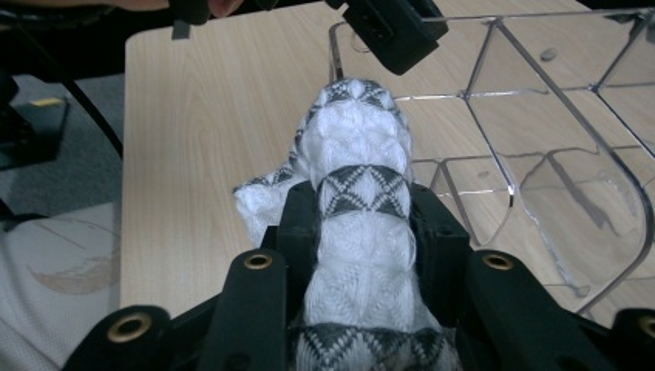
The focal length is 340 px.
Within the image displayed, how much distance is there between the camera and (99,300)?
0.940ft

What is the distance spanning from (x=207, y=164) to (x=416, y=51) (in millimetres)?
206

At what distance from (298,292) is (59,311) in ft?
0.994

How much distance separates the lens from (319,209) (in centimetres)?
8.9

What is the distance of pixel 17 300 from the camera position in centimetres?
27.2

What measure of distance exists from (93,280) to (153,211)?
0.099m

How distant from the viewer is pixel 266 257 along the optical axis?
2.81 inches

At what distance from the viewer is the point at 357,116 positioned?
0.115m

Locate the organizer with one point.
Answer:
(541, 155)

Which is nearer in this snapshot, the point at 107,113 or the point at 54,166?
the point at 54,166

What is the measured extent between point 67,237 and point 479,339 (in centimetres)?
36.3

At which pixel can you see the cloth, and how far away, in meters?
(359, 146), 0.102 meters

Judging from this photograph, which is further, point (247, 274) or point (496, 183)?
point (496, 183)

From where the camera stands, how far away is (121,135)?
3.904 feet

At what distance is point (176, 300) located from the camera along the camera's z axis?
8.59 inches

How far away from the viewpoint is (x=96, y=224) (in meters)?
0.322

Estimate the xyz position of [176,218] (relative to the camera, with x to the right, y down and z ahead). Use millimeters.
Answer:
(-115, 26, 256)

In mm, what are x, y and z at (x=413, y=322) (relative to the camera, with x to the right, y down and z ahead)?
(19, 30, 72)

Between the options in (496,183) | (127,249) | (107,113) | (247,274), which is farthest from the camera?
(107,113)
